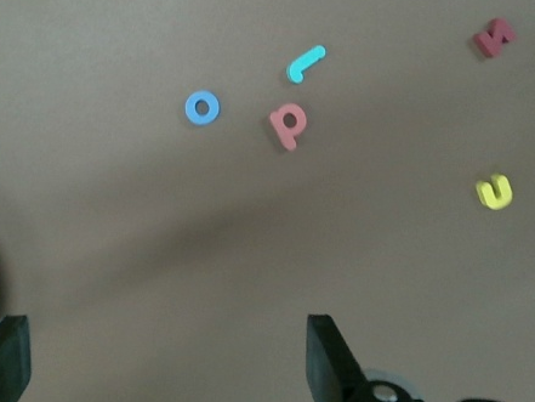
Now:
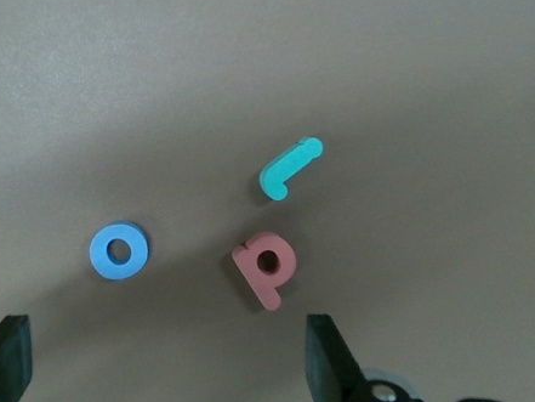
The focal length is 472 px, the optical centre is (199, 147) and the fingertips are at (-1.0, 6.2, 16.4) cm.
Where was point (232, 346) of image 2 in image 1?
[265, 173]
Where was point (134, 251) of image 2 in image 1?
[211, 108]
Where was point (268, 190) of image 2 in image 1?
[291, 76]
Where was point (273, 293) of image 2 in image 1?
[292, 139]
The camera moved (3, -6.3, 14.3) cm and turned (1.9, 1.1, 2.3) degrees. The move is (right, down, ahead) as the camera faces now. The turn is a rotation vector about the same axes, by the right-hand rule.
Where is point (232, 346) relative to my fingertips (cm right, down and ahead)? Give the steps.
Match in image 1: (265, 173)
Lens distortion: small
With the camera's turn undone = (265, 173) rotated by (-1.9, -1.1, -2.3) degrees = (257, 186)
Disparity in y = 186 − 346 = -160 px
Pixels from centre = 186 − 147 = 39 px
Depth = (focal length × move down − pixels from centre × move ahead) / disparity = (472 × (-6.3) − 39 × 14.3) / (-160) = (-2973.6 − 557.7) / (-160) = -3531.3 / (-160) = 22.1 cm
Right of the camera = (x − centre x) × depth / focal length = (232 − 199) × 22.1 / 472 = 1.5 cm
Down from the camera = (y − centre y) × depth / focal length = (346 − 147) × 22.1 / 472 = 9.3 cm
From the fingertips = (right, down, depth) − fingertips = (1.5, 9.3, 22.1) − (-1.0, 6.2, 16.4) = (2.5, 3.1, 5.7) cm
Is that point where the fingertips would close? no
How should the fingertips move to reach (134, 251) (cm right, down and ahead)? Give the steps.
Match in image 1: (211, 108)
Lens distortion: small
With the camera's turn undone = (211, 108) rotated by (-1.9, -1.1, -2.3) degrees = (201, 123)
Disparity in y = 123 − 251 = -128 px
Pixels from centre = 123 − 147 = -24 px
Depth = (focal length × move down − pixels from centre × move ahead) / disparity = (472 × (-6.3) − (-24) × 14.3) / (-128) = (-2973.6 − (-343.2)) / (-128) = -2630.4 / (-128) = 20.6 cm
Right of the camera = (x − centre x) × depth / focal length = (134 − 199) × 20.6 / 472 = -2.8 cm
Down from the camera = (y − centre y) × depth / focal length = (251 − 147) × 20.6 / 472 = 4.5 cm
From the fingertips = (right, down, depth) − fingertips = (-2.8, 4.5, 20.6) − (-1.0, 6.2, 16.4) = (-1.8, -1.7, 4.2) cm
Is that point where the fingertips would close? no
